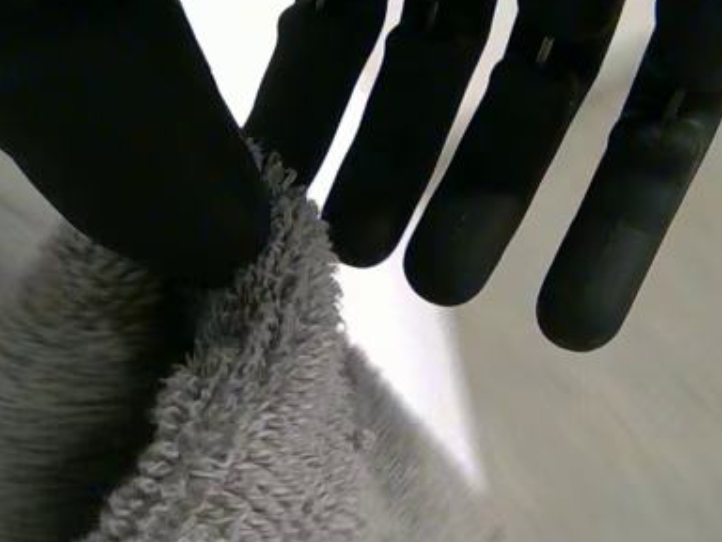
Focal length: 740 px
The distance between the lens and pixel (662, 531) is 24.0 in.
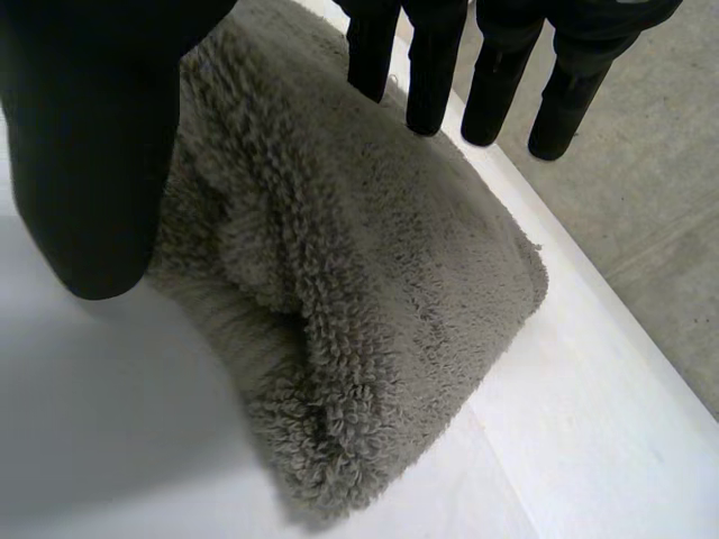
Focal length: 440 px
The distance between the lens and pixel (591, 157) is 26.7 in.
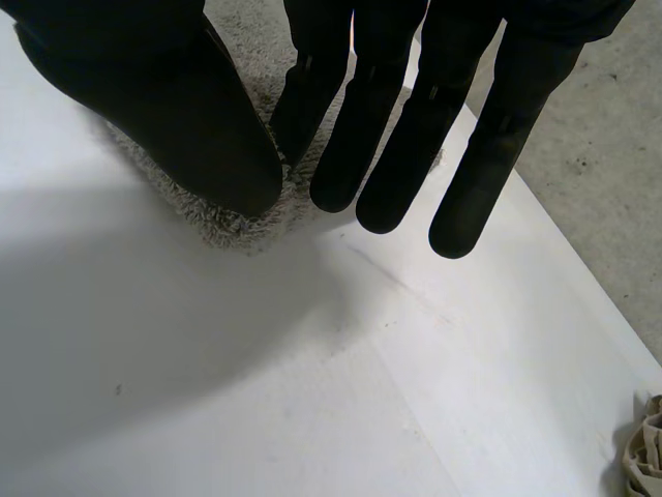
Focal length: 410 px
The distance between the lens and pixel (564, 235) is 23.8 in.
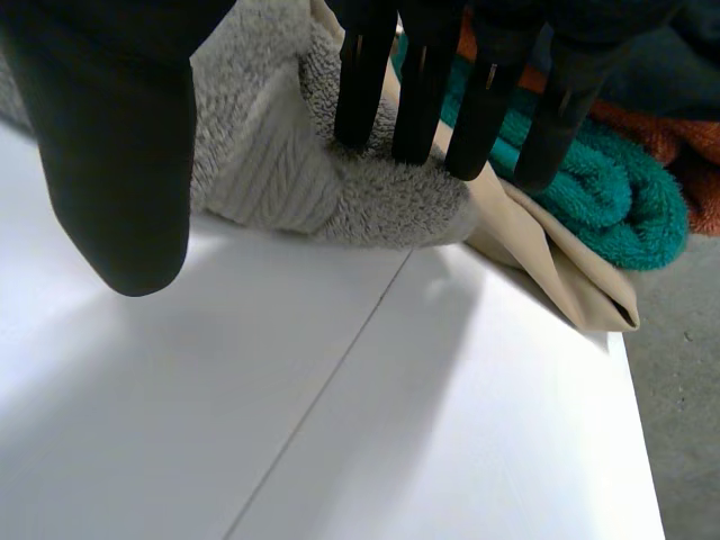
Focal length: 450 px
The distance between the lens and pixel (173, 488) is 3.6 in.
